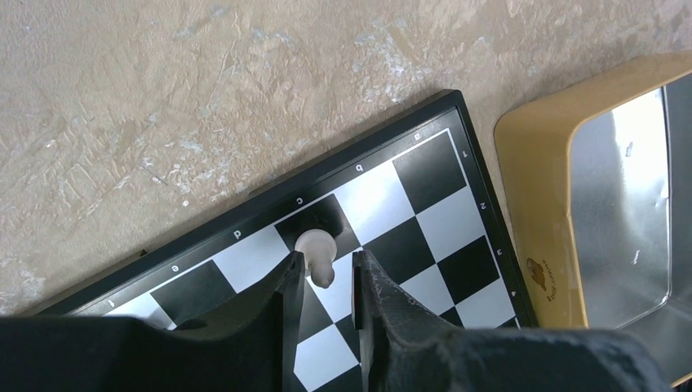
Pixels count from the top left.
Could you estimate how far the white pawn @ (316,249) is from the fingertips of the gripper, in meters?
0.010m.
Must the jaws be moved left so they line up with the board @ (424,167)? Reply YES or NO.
NO.
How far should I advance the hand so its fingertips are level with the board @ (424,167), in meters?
0.047m.
